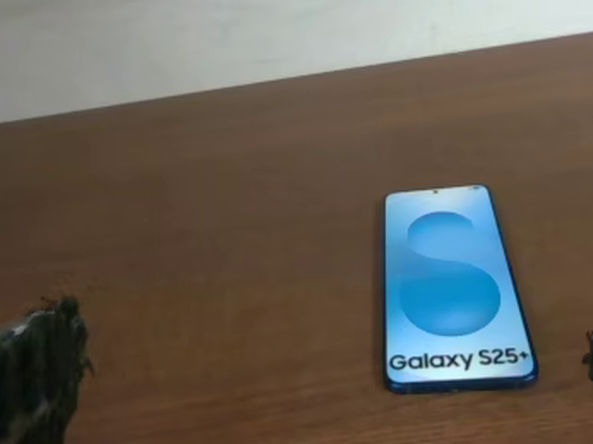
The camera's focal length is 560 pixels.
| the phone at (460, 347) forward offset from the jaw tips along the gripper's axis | 14.0 centimeters. |
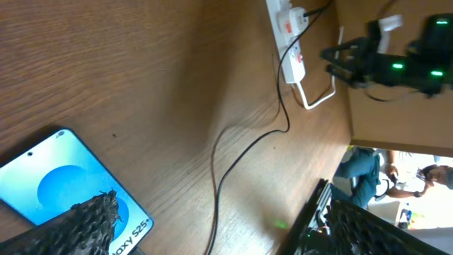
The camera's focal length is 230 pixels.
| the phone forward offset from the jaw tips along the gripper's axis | 9.8 centimeters. |
